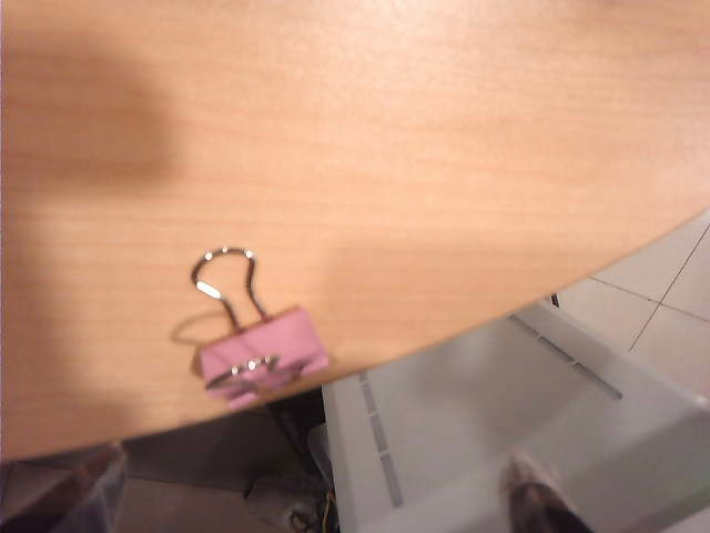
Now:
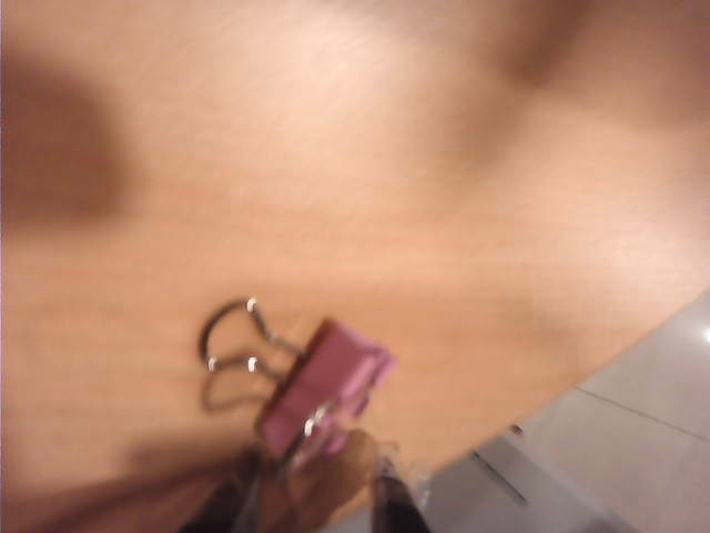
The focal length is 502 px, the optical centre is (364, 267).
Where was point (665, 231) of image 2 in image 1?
out of view
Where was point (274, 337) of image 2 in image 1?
moved
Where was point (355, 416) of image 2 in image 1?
moved
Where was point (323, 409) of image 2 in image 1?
moved
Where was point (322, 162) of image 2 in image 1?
out of view
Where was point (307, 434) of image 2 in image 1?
moved
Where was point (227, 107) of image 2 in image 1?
out of view
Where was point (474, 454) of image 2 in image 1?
[561, 356]
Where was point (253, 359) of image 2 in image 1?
moved
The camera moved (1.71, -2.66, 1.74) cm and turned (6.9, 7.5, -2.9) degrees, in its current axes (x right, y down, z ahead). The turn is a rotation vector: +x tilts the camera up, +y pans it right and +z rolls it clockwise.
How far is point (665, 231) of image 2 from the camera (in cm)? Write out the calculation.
In image 1: out of view, so can't triangulate
Estimated depth ≈ 12.0 cm
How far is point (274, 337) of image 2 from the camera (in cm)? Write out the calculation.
In image 1: it moved, so can't triangulate
Estimated depth ≈ 9.4 cm
